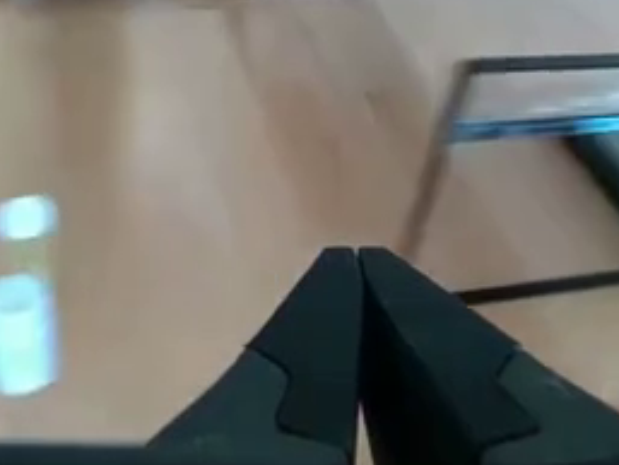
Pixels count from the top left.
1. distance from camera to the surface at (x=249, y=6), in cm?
Approx. 72.0 cm.
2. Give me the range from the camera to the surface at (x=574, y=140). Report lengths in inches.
Approx. 25.1 in.
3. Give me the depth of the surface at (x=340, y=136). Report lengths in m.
Approx. 0.605 m.
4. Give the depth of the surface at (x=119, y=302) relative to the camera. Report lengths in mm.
Approx. 459 mm.
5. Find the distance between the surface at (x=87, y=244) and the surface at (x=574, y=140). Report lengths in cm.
Approx. 39.7 cm.
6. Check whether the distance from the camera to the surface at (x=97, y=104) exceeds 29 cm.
Yes.
